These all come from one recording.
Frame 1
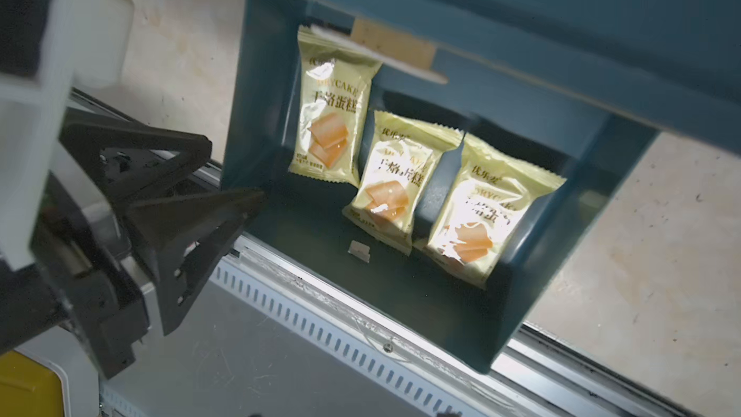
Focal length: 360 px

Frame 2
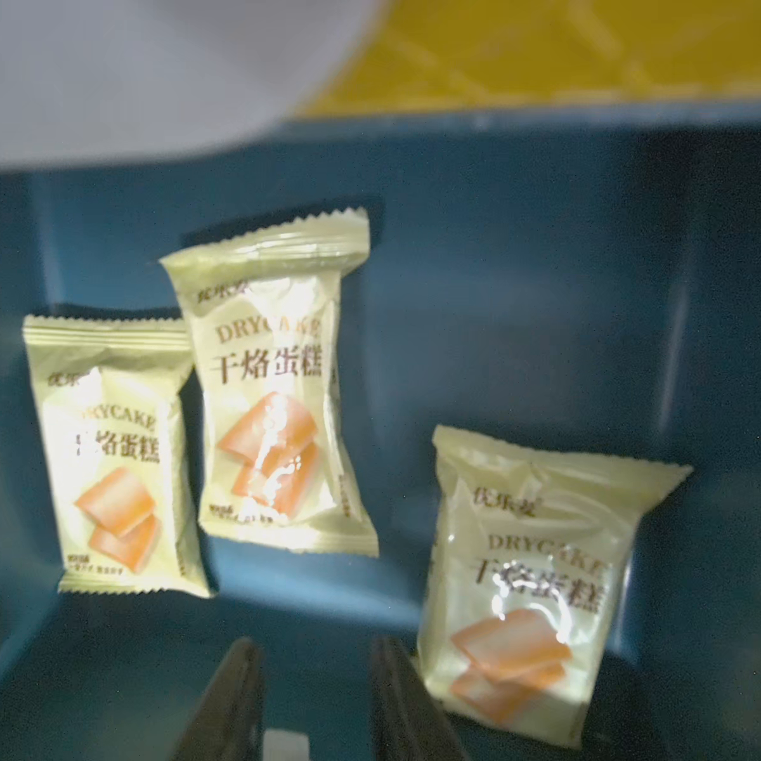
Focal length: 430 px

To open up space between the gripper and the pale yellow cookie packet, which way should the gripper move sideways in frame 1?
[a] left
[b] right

[a] left

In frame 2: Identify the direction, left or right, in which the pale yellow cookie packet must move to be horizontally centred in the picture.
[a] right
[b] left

[a] right

